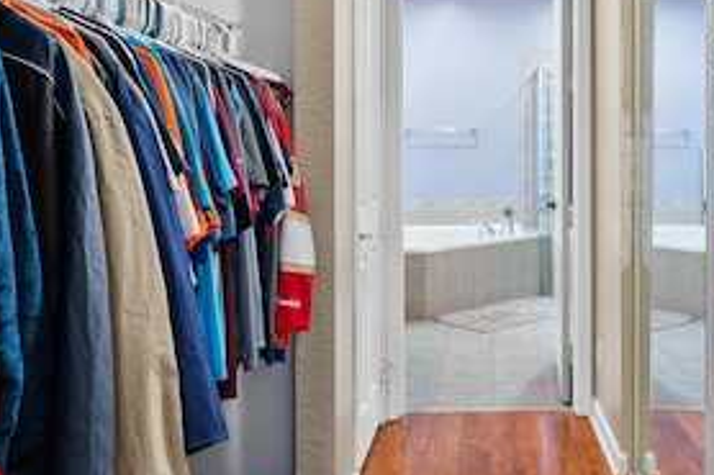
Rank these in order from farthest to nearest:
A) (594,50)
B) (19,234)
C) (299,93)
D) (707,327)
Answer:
(594,50) > (299,93) > (707,327) > (19,234)

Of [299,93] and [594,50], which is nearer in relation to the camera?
[299,93]

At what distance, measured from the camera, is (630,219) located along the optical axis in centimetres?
258

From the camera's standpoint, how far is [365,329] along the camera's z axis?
3037 mm

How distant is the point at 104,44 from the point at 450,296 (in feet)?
14.3

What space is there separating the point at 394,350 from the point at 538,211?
11.2 ft

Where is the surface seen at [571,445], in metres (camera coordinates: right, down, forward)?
(0.88, 0.84, 3.09)

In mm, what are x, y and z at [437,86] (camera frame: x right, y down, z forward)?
(726, -1344, 6598)

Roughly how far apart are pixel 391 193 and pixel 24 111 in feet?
7.52

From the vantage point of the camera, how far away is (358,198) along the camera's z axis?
2768 millimetres

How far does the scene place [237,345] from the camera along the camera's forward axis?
1.89 metres

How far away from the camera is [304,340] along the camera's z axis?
234 centimetres

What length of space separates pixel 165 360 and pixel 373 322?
2030mm

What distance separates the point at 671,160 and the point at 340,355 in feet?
3.92

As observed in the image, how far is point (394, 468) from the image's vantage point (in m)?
3.01

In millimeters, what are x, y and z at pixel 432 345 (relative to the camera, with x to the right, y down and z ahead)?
(487, 646, 4746)

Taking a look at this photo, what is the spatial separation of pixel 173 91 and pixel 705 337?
1.42 metres

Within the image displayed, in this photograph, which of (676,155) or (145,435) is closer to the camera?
(145,435)

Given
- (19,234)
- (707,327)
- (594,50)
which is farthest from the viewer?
(594,50)

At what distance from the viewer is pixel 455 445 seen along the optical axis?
3192 millimetres

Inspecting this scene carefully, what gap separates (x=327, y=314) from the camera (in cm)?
234

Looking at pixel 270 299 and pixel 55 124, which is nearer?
pixel 55 124

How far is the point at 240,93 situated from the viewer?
6.34ft
